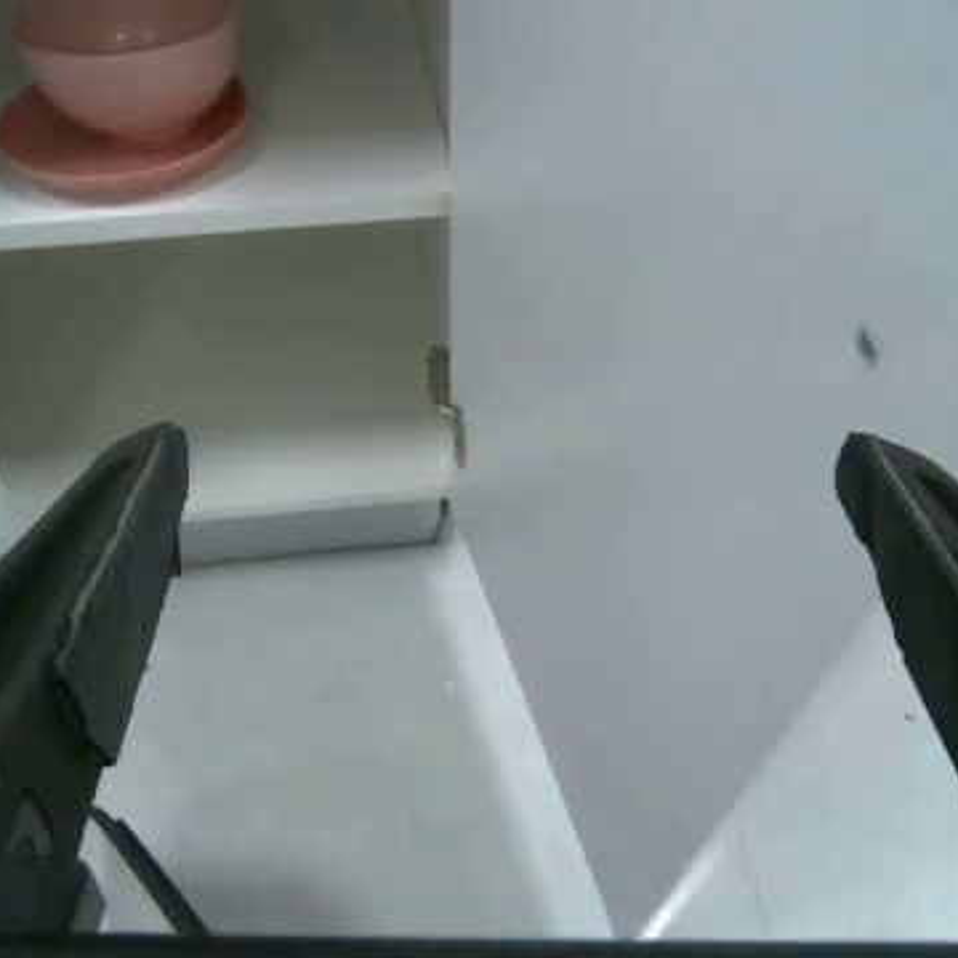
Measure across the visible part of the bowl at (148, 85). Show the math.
Actual size: about 11.7 cm
Edges: (51, 99), (233, 74)
Size in pixels = sqrt((233 - 51)^2 + (99 - 74)^2) = 184 px
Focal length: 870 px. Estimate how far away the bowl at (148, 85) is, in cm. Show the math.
Distance = focal length * actual size / size in pixels = 870 * 11.7 / 184 = 55.3 cm
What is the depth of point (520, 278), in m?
0.487
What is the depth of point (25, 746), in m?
0.077
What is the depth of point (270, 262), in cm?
95.3
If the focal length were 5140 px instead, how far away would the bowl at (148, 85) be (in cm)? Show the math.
Distance = focal length * actual size / size in pixels = 5140 * 11.7 / 184 = 326.8 cm
